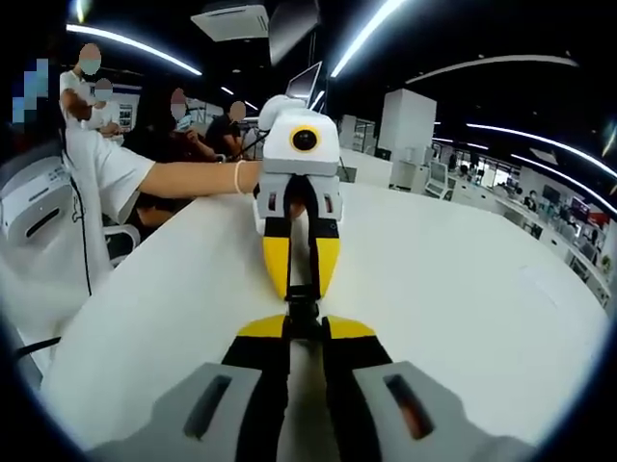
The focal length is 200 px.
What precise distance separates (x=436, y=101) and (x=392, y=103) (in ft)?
3.816

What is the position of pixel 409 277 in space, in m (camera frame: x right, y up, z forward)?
(0.108, -0.051, 0.194)

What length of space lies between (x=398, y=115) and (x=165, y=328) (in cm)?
503.5

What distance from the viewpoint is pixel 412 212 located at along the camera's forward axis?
415 millimetres

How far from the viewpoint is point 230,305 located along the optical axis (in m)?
0.141

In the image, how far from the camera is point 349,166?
193.2cm

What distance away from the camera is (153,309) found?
0.382 ft

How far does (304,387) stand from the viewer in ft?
0.290

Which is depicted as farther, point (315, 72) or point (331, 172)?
point (315, 72)

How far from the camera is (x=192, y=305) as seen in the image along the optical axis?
0.432 feet

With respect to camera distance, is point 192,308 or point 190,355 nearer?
point 190,355

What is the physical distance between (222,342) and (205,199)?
29.1cm

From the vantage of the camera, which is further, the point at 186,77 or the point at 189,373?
the point at 186,77

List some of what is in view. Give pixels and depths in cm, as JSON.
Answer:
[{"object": "buckle", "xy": [303, 308], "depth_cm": 13.8}]

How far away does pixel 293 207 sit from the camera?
22.3 cm

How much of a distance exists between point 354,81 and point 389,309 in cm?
565.1

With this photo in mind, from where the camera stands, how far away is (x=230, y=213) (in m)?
0.299

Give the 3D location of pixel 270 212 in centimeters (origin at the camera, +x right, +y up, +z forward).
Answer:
(-3.3, 1.6, 17.9)
